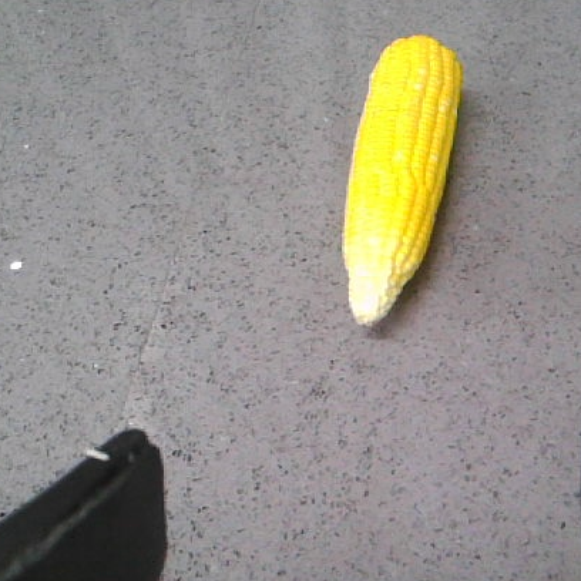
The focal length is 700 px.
<question>Does aligning the hand with the corn involve moving right?
[1] No
[2] Yes</question>
<answer>2</answer>
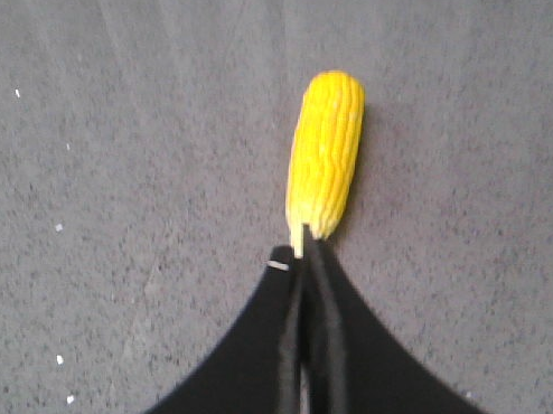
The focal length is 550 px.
<question>Does aligning the hand with the corn involve moving right?
[1] Yes
[2] No</question>
<answer>1</answer>
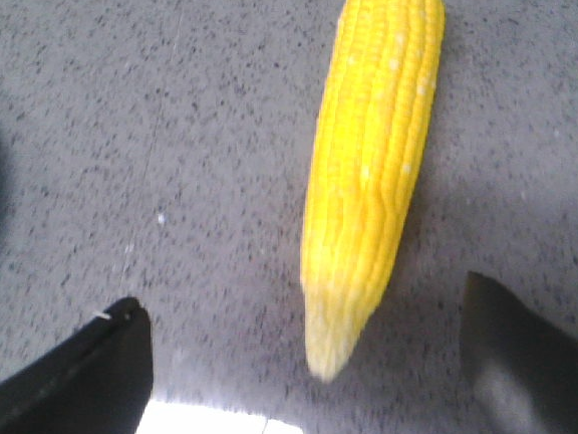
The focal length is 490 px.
<question>Does aligning the hand with the corn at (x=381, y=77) involve moving right?
[1] No
[2] Yes</question>
<answer>2</answer>
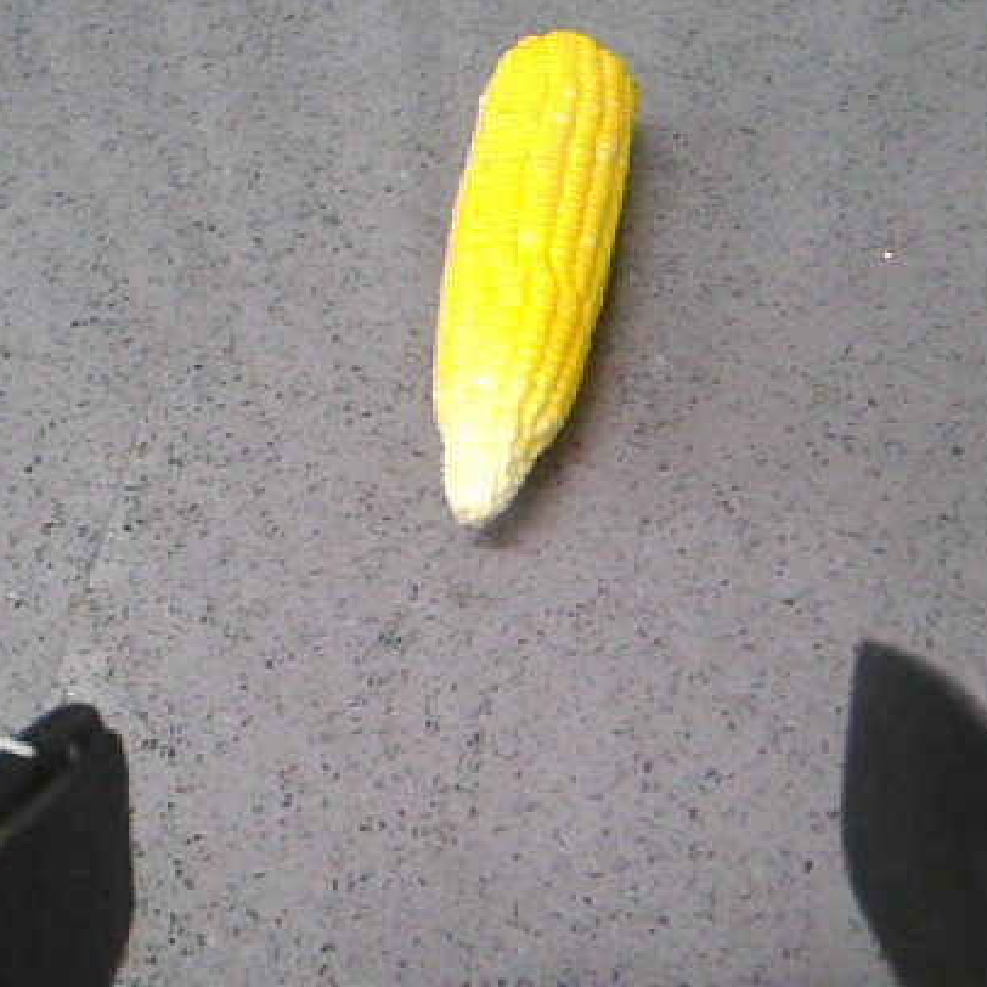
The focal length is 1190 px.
<question>Does aligning the hand with the corn involve moving right?
[1] No
[2] Yes</question>
<answer>2</answer>
